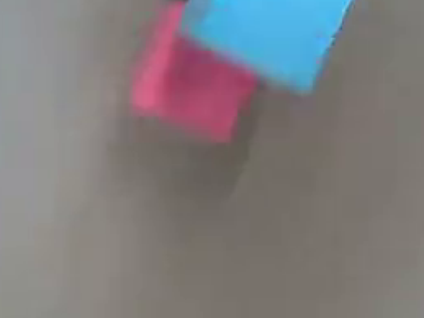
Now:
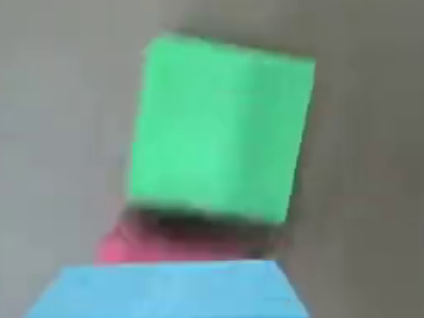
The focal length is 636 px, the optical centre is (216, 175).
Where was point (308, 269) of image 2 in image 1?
[280, 84]
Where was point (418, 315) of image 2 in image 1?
[343, 135]
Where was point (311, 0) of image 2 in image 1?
out of view
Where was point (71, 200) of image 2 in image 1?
out of view
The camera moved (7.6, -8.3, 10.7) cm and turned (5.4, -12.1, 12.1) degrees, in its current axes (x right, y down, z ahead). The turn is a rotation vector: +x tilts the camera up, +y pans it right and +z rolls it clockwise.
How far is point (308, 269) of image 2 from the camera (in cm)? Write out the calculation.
Match in image 1: (280, 84)
Lens distortion: small
Corrected for the turn = (280, 84) rotated by (-5.4, 12.1, -12.1) degrees = (403, 116)
Disparity in y = 116 - 269 = -153 px
Pixels from centre = 116 - 175 = -59 px
Depth = (focal length * move down - pixels from centre * move ahead) / disparity = (636 * (-8.3) - (-59) * 10.7) / (-153) = (-5278.8 - (-631.3)) / (-153) = -4647.5 / (-153) = 30.4 cm
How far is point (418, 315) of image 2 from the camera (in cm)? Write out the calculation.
Match in image 1: (343, 135)
Lens distortion: small
Corrected for the turn = (343, 135) rotated by (-5.4, 12.1, -12.1) degrees = (484, 152)
Disparity in y = 152 - 315 = -163 px
Pixels from centre = 152 - 175 = -23 px
Depth = (focal length * move down - pixels from centre * move ahead) / disparity = (636 * (-8.3) - (-23) * 10.7) / (-163) = (-5278.8 - (-246.1)) / (-163) = -5032.7 / (-163) = 30.9 cm
